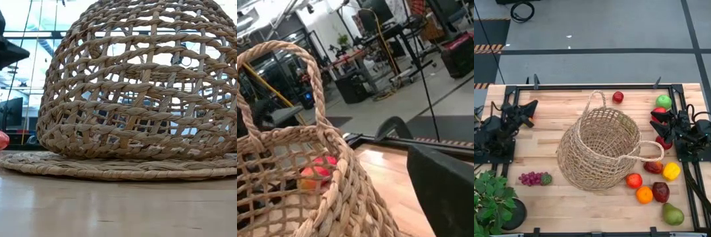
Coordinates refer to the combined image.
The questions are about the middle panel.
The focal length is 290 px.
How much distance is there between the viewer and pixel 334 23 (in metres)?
5.33

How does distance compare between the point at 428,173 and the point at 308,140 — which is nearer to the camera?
the point at 428,173

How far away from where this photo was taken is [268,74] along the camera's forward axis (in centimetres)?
541.3

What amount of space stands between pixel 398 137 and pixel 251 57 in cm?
48.5

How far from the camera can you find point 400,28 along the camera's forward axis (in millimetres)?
4827

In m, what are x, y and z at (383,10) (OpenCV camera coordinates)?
(0.442, -1.782, 4.839)

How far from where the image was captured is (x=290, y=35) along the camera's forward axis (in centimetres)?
526.6

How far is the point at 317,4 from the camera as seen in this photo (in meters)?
5.21

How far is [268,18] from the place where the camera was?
5.08 m

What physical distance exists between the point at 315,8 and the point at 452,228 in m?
5.58

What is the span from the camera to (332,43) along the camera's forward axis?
17.567 ft

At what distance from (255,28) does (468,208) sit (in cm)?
561.4

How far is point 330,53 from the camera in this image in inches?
211.38

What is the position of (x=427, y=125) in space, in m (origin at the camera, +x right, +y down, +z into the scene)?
(0.699, 0.072, 3.128)

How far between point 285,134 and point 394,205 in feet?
0.90
